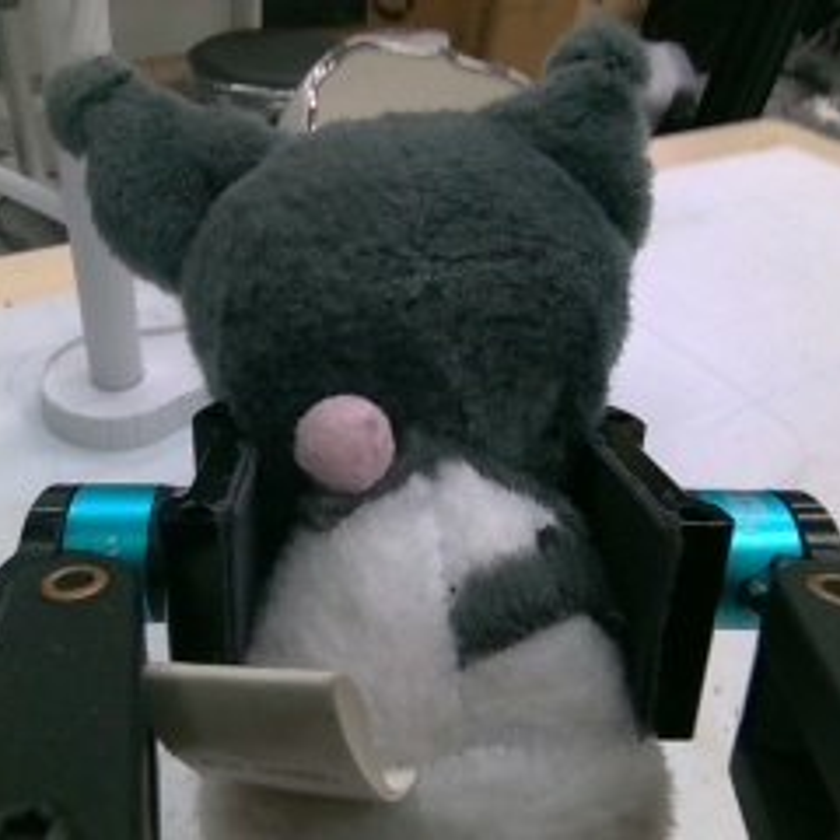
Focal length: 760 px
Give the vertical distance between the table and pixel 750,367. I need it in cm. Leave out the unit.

0

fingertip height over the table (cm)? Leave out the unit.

12

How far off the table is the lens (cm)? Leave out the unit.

20

